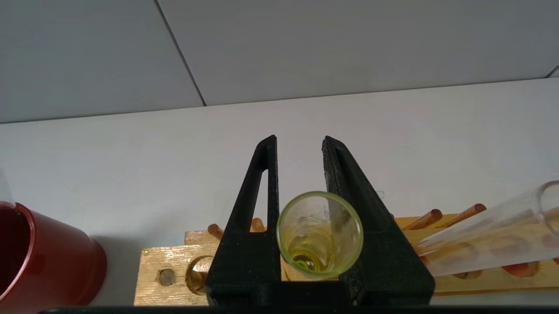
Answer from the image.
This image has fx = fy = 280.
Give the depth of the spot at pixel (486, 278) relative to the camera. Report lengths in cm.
15.6 cm.

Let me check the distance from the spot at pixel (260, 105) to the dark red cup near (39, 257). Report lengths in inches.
9.8 in.

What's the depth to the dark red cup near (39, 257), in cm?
17.7 cm.

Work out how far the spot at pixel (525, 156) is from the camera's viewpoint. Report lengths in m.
0.282 m.

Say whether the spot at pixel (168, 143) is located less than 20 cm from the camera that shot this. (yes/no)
No.

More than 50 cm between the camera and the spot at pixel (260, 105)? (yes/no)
No.

